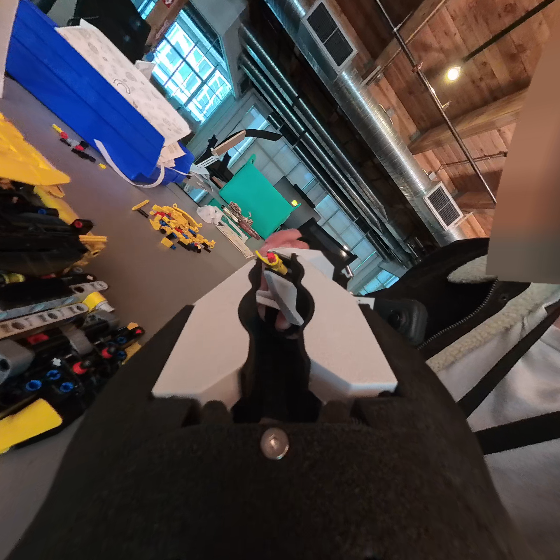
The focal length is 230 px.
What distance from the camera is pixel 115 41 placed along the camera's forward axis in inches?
42.15

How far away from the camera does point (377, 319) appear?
8.8 cm

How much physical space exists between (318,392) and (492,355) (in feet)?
0.946

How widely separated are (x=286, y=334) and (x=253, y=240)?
889mm

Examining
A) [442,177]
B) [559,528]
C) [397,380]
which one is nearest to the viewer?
[397,380]

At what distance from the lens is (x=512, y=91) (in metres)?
2.415

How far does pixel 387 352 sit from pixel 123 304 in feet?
0.697

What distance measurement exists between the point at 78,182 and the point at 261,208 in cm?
115.6

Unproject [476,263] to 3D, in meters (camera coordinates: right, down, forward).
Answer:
(0.258, -0.021, 0.310)

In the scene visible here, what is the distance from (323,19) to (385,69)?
1.232 metres

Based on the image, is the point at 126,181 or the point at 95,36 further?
the point at 95,36

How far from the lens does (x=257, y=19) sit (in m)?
4.306

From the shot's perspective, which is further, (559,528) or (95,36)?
(95,36)

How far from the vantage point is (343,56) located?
2.805m

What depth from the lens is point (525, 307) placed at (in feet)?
0.803

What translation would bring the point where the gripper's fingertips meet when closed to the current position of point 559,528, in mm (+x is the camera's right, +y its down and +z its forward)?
(191, 184, 8)

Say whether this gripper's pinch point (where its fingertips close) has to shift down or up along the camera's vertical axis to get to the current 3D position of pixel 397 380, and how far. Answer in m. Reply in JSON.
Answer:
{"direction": "down", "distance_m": 0.043}

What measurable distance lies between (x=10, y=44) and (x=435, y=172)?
504.7cm

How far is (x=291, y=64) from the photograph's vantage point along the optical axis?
179.58 inches

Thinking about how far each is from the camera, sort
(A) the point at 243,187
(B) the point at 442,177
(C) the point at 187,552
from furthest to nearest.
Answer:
1. (B) the point at 442,177
2. (A) the point at 243,187
3. (C) the point at 187,552

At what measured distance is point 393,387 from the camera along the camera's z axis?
0.065m

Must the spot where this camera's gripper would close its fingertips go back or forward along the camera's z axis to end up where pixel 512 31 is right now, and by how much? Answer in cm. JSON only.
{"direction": "forward", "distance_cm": 192.7}

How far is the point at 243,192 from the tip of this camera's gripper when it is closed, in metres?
1.339

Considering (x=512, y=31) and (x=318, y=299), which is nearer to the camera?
(x=318, y=299)

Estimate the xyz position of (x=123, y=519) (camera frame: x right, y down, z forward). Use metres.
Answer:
(-0.027, 0.041, 0.040)

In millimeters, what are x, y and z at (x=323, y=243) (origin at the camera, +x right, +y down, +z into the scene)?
(260, -216, 1409)

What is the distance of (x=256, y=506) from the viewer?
41 millimetres
